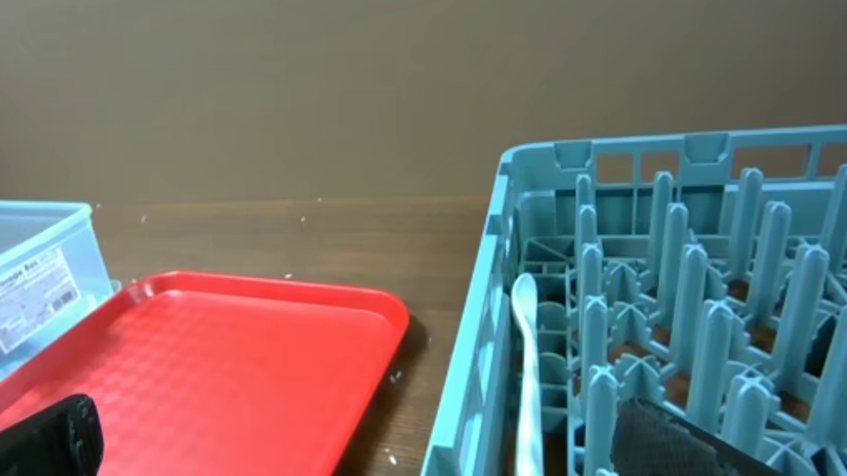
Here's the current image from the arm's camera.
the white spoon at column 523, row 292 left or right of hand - right
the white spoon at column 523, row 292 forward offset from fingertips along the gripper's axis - 229 mm
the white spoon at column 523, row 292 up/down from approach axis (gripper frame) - down: 114 mm
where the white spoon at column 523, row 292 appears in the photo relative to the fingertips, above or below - above
